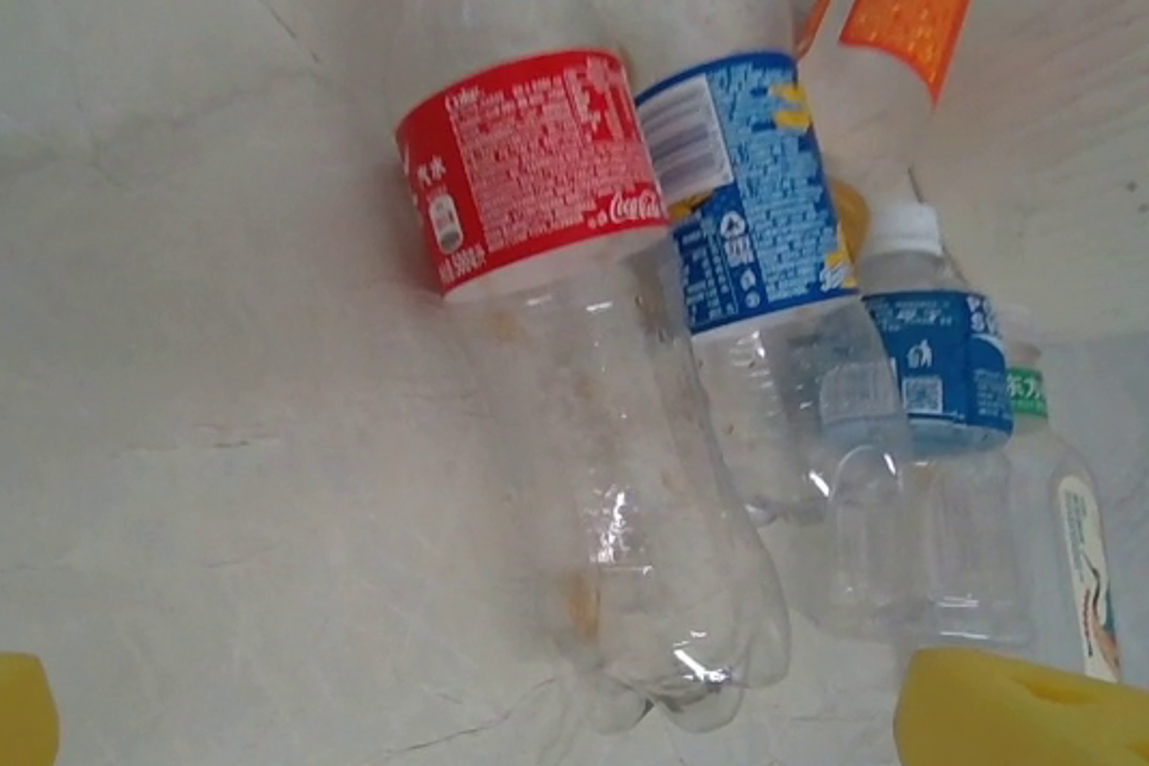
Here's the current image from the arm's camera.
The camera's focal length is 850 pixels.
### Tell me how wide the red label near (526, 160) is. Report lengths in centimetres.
5.7 cm.

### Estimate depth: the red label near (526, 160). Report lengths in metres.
0.194 m.

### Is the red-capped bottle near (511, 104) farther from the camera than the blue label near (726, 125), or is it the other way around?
The blue label.

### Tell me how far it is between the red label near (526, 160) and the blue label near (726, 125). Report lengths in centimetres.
8.3 cm.

